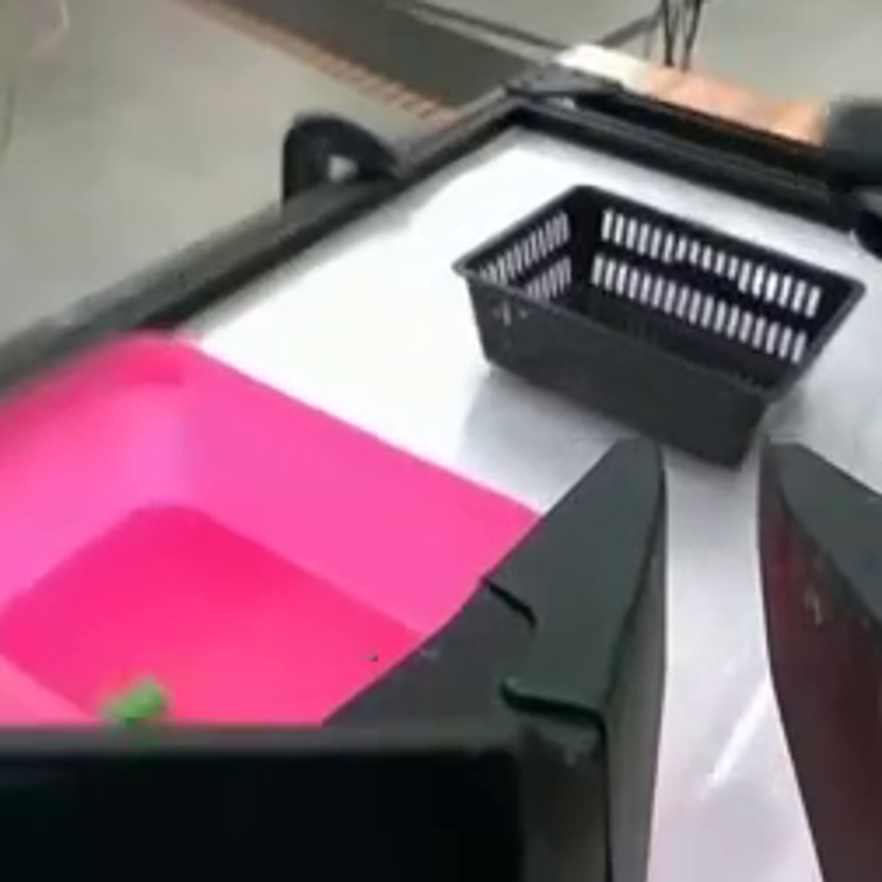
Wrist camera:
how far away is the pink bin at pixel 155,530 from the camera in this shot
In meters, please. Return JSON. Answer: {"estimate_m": 0.407}
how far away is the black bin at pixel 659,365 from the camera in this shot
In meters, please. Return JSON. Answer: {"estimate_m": 0.457}
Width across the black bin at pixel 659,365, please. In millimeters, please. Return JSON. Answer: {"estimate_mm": 163}
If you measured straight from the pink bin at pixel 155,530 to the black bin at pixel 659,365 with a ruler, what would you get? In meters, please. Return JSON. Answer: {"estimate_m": 0.198}
